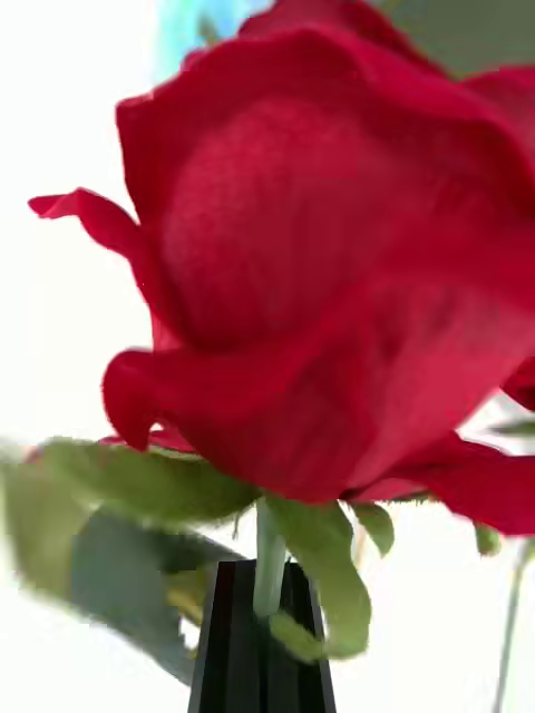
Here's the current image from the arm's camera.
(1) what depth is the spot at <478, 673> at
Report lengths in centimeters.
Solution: 22.4 centimeters from the camera.
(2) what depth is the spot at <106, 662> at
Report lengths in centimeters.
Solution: 16.8 centimeters from the camera.
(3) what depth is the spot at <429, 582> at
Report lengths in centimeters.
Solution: 20.3 centimeters from the camera.
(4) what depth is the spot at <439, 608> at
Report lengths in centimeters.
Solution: 20.7 centimeters from the camera.
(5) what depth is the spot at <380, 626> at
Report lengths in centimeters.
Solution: 20.0 centimeters from the camera.
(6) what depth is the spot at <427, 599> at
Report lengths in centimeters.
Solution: 20.4 centimeters from the camera.
